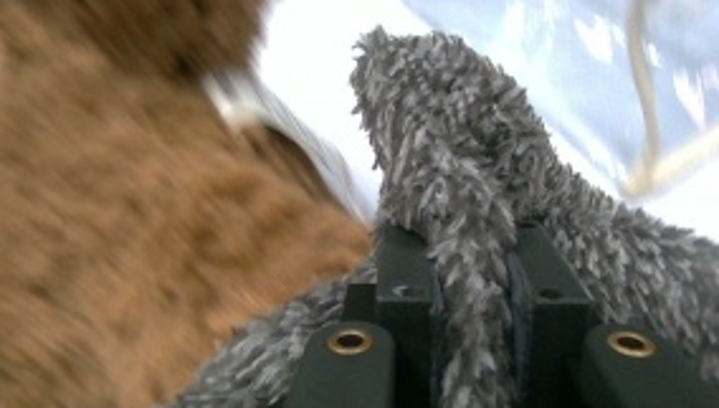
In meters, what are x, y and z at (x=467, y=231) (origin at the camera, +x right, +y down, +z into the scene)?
(0.017, 0.004, 0.085)

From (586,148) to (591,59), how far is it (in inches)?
3.06

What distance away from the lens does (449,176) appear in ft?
0.299

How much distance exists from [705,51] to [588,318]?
1.057 feet

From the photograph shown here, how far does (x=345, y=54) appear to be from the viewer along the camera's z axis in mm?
345

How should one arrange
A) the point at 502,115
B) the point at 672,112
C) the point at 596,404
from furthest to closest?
the point at 672,112
the point at 502,115
the point at 596,404

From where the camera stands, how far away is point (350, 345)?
70 millimetres

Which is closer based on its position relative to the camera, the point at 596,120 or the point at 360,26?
the point at 596,120

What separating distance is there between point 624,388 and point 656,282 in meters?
0.040

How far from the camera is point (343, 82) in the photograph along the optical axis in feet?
1.072

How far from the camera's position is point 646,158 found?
26.4 centimetres

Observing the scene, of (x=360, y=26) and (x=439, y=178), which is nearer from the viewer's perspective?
(x=439, y=178)

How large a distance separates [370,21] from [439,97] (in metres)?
0.278

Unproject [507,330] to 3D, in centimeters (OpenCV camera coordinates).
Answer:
(2.1, 1.8, 7.8)

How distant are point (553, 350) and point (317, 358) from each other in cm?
3.1

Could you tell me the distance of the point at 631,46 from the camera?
0.325 m

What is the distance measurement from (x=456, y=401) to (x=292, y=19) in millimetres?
341

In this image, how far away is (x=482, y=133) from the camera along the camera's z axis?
104 millimetres

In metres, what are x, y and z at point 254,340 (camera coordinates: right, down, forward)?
(-0.017, 0.022, 0.090)

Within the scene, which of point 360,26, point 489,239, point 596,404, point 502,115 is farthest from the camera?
point 360,26

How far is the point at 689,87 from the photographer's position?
295 millimetres

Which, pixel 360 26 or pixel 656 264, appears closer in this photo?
pixel 656 264

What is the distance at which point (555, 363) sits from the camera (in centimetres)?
7.1
